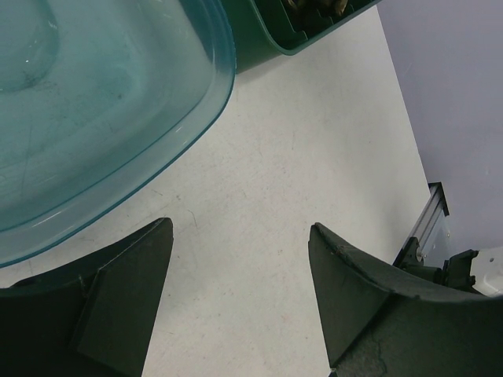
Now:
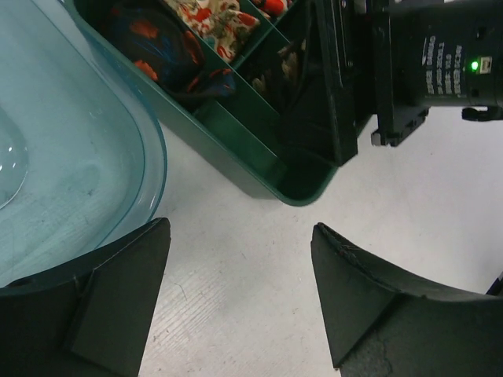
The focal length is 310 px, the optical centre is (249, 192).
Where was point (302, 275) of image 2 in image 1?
[286, 221]
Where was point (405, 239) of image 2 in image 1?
[352, 205]
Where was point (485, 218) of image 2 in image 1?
[396, 200]
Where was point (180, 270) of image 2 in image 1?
[193, 198]
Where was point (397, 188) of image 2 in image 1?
[349, 162]
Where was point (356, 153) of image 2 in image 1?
moved
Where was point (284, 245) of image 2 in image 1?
[275, 192]
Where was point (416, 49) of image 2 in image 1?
moved
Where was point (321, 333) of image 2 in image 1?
[297, 275]
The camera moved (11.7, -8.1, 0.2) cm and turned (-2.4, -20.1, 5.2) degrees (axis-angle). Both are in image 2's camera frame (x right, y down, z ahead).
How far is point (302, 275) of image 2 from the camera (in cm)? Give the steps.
Same point in image 1: (286, 221)
Lens distortion: small
Corrected for the turn = (286, 221) rotated by (2.4, 20.1, -5.2) degrees = (408, 201)
Disparity in x = 408 - 302 = 106 px
Pixels from centre = 408 - 249 = 159 px
Depth = (focal length · move right - pixels from centre · move ahead) / disparity = (310 · 11.7 - 159 · 0.2) / 106 = (3627 - 31.8) / 106 = 3595.2 / 106 = 33.9 cm
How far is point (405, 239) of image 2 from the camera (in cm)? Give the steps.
Same point in image 1: (352, 205)
Lens distortion: small
Corrected for the turn = (352, 205) rotated by (2.4, 20.1, -5.2) degrees = (496, 176)
Disparity in x = 496 - 405 = 91 px
Pixels from centre = 496 - 249 = 247 px
Depth = (focal length · move right - pixels from centre · move ahead) / disparity = (310 · 11.7 - 247 · 0.2) / 91 = (3627 - 49.4) / 91 = 3577.6 / 91 = 39.3 cm
